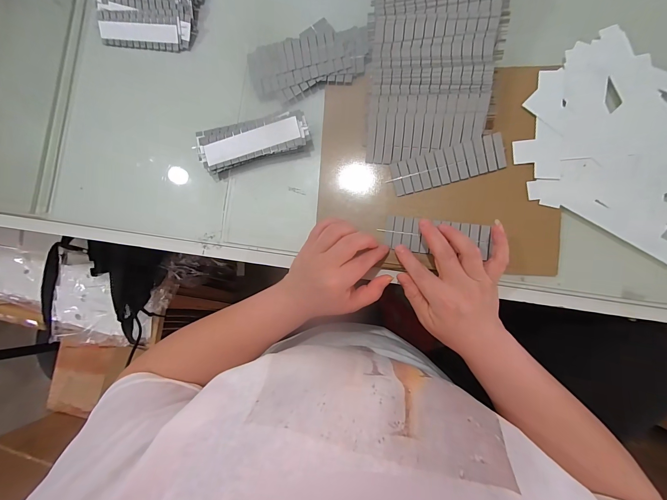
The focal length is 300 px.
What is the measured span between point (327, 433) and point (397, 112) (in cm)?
32.8

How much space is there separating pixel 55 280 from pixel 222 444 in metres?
0.718

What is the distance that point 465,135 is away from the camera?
1.110ft

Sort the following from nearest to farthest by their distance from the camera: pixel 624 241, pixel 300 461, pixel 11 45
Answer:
pixel 300 461 < pixel 624 241 < pixel 11 45

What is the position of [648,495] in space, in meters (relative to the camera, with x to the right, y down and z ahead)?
(0.287, 0.224, 0.274)

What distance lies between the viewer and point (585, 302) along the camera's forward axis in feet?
1.071

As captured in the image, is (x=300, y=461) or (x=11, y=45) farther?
(x=11, y=45)

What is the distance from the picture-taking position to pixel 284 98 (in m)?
0.386

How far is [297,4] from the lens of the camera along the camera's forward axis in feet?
1.505

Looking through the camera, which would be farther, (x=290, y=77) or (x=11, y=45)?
(x=11, y=45)

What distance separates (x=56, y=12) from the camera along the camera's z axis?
17.48 inches

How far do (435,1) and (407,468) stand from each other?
17.29 inches

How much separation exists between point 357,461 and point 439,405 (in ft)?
0.305

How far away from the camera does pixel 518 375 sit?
314 millimetres

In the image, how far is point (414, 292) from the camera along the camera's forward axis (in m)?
0.334

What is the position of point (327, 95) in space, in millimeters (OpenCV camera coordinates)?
(-7, -195, 380)

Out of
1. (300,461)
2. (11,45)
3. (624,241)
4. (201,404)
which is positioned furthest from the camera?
(11,45)

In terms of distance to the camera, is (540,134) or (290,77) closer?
(540,134)

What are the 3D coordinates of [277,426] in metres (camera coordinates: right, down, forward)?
(-0.043, 0.135, 0.231)

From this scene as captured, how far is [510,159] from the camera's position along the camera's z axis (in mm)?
341

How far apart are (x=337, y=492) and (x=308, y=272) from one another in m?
0.191

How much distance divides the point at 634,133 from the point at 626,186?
2.36 inches

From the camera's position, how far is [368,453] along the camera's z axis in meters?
0.232
